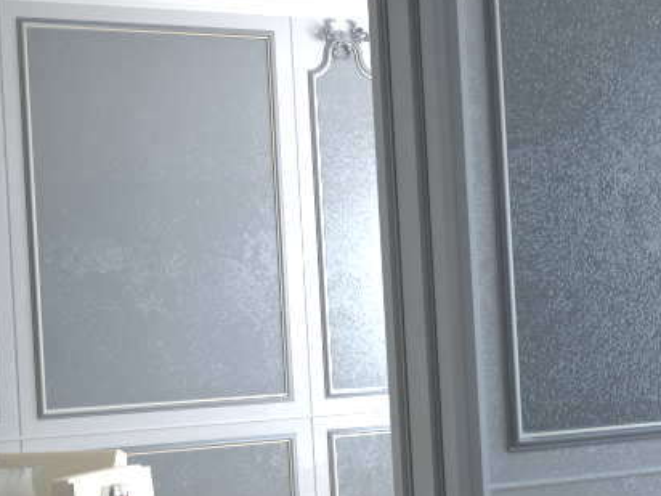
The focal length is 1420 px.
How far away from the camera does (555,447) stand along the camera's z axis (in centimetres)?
333

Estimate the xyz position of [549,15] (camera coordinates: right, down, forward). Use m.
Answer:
(0.52, -0.55, 3.43)

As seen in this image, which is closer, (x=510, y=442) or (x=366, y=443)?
(x=510, y=442)

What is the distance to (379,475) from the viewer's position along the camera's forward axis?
7.22m

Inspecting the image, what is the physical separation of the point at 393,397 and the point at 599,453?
0.51 meters

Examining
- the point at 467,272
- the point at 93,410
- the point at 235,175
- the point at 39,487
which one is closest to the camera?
the point at 467,272

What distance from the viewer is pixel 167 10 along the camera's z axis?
6.92m

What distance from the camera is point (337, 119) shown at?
728cm

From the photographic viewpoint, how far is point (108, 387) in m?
6.62

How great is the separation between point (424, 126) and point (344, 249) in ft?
12.8

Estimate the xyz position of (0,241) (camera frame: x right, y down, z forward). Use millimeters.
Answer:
(-1494, -27, 6458)

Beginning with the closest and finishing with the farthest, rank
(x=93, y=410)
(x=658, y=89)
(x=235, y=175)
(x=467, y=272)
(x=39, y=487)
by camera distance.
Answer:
1. (x=467, y=272)
2. (x=658, y=89)
3. (x=39, y=487)
4. (x=93, y=410)
5. (x=235, y=175)

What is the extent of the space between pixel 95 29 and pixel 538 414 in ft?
13.2

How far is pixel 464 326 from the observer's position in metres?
3.27

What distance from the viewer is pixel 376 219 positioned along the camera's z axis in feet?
24.1

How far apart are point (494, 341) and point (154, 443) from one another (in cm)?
369

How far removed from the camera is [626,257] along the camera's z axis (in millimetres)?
3477

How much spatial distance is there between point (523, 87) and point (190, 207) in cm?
369

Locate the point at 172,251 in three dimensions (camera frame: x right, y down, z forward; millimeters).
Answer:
(-757, 18, 6825)

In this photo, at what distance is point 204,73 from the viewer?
22.9ft

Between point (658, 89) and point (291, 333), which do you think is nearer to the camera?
point (658, 89)

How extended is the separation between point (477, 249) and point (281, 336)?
3.82 m
